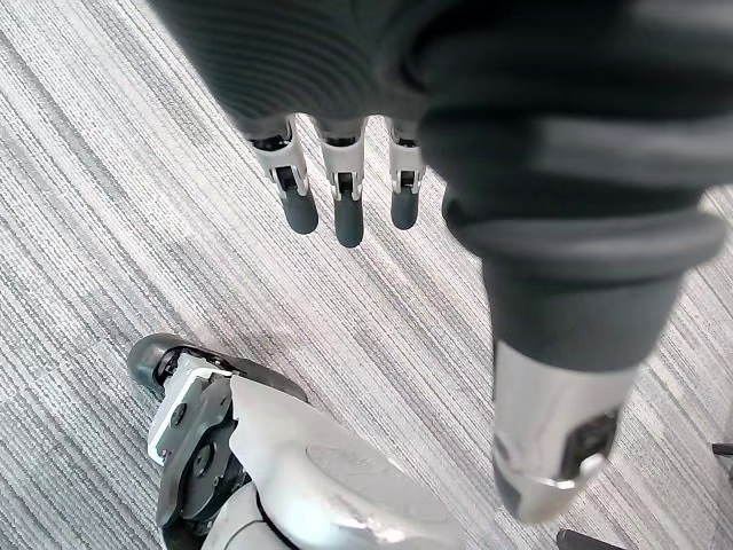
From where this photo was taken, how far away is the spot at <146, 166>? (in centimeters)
44.8cm
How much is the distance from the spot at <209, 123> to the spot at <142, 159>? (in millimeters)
101mm
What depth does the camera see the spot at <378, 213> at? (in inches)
21.1in
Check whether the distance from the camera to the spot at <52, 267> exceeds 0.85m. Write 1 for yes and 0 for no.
0
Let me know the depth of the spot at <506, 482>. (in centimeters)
7.9cm
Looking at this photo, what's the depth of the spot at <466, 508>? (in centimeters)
46.7cm
